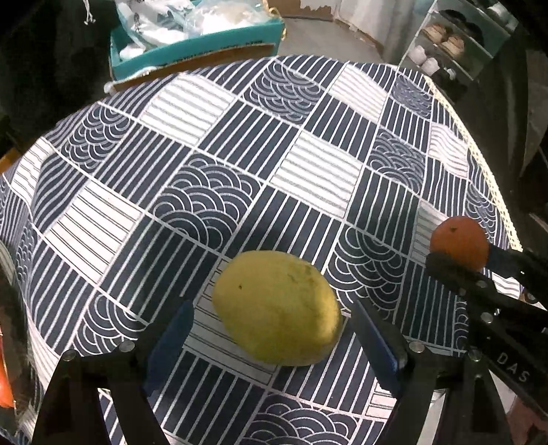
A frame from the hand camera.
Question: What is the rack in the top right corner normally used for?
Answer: It is used for storing shoes.

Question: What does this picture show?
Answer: A black robotic gripper is held over a yellowish-green, rounded fruit-like object on a table covered with a black-and-white patterned cloth, with a smaller orange round object off to the right.

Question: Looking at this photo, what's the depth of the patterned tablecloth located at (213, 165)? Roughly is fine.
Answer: Approximately 187 mm.

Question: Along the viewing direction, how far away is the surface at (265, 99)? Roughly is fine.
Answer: Roughly 213 mm.

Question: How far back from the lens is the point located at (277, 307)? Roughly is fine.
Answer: It's about 101 mm away.

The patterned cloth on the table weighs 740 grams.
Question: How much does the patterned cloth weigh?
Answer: The patterned cloth weighs 740 grams.

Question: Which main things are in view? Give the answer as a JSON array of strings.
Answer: ["yellowish-green rounded object", "orange round object", "black-and-white patterned cloth", "black gripper", "teal container with plastic bags", "shoes on a rack"]

